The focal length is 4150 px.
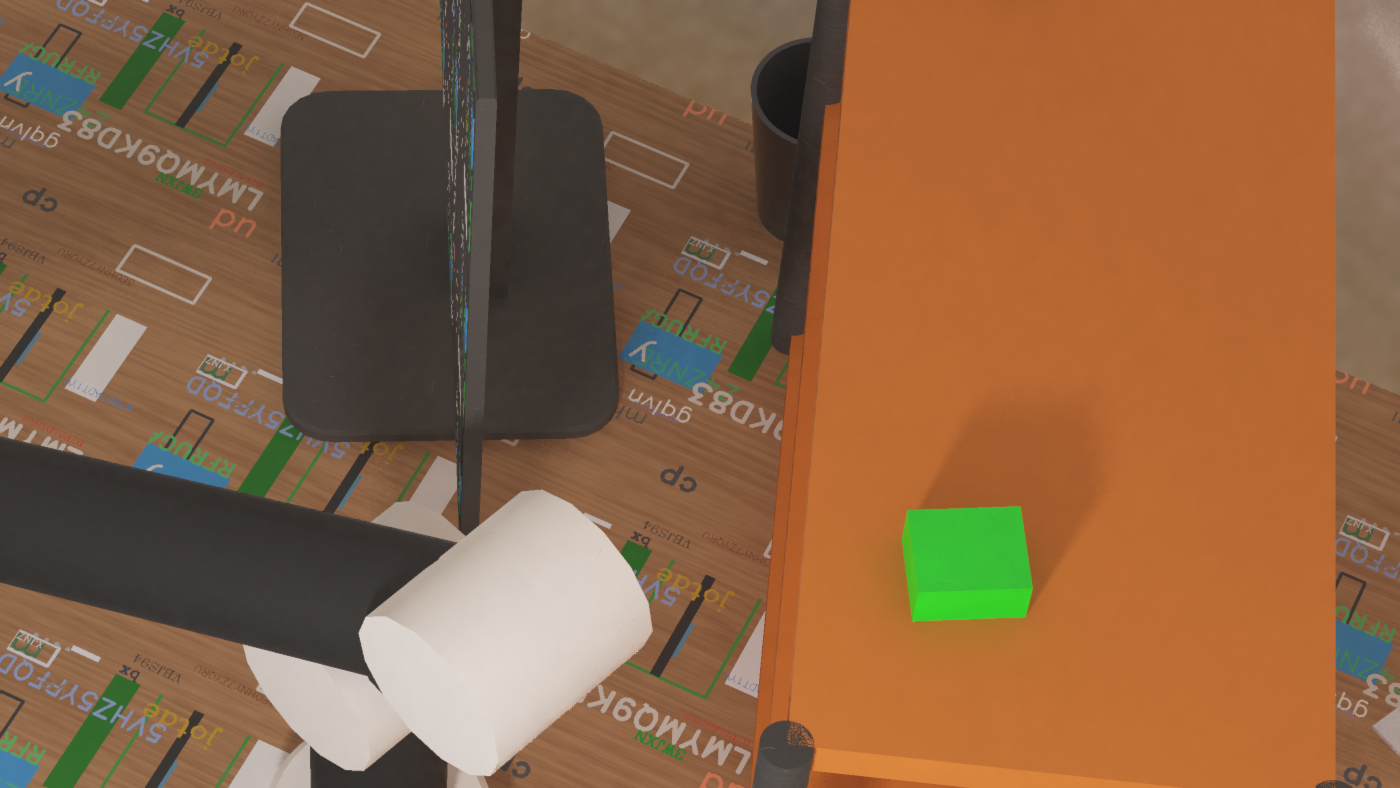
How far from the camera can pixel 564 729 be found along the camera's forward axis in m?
2.001

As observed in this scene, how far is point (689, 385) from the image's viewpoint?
2120 millimetres

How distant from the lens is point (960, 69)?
1.737m

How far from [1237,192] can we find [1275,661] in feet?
0.736

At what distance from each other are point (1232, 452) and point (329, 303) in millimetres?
632

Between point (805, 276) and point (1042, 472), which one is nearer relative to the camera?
point (1042, 472)

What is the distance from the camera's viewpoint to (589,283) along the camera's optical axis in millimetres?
2140

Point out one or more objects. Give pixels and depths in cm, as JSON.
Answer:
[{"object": "block", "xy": [966, 563], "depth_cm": 157.4}]

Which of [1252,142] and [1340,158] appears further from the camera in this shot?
[1340,158]

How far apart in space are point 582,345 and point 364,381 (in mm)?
113

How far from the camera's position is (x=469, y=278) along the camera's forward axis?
170.8 cm

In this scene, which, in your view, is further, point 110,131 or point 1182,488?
point 110,131

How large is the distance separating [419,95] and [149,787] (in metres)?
0.431

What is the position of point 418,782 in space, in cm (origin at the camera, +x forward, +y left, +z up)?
(185.6, 12.6, -17.4)

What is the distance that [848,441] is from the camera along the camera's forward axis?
1.627 metres

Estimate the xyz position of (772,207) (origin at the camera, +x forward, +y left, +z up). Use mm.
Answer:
(2154, -38, 97)

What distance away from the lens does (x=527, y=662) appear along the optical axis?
1.655m

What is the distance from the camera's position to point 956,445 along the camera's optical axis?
5.346ft
